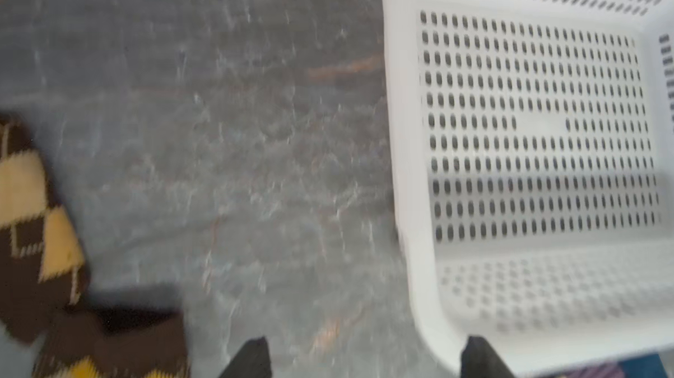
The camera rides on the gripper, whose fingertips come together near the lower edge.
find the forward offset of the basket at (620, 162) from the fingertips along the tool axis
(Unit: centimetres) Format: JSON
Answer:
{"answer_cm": 23.6}
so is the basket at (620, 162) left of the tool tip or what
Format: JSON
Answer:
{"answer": false}
